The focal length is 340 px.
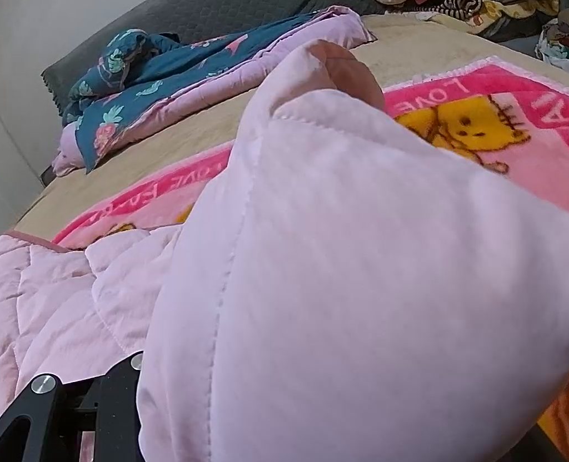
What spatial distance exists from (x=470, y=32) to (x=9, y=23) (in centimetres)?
290.4

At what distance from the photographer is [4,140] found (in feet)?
6.603

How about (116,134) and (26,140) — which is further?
(26,140)

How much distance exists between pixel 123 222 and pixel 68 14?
2078 millimetres

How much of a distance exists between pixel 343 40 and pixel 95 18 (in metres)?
1.719

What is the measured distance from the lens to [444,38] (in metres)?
0.760

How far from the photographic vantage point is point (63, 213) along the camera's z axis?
920mm

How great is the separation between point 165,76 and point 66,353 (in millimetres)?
1384

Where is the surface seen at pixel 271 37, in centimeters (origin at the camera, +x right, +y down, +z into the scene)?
(-4.1, -69.9, 109.2)

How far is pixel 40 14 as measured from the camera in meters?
1.535

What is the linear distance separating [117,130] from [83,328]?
1199mm

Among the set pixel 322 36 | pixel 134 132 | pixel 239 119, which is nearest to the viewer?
pixel 239 119

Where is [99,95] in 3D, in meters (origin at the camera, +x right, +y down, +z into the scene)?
(-0.825, -0.600, 1.278)

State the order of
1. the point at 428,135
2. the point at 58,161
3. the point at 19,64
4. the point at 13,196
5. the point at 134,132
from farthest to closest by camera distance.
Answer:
the point at 13,196 > the point at 19,64 > the point at 58,161 > the point at 134,132 > the point at 428,135

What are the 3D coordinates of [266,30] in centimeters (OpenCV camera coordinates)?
(-6.1, -74.6, 111.6)

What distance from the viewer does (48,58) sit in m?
1.743

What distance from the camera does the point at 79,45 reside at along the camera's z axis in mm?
1676

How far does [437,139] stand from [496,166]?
0.331ft

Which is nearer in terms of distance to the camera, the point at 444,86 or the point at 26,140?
the point at 444,86

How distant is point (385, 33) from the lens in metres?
1.027

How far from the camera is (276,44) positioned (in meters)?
1.061

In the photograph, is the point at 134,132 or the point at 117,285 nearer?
the point at 117,285

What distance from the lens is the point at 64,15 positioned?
62.23 inches
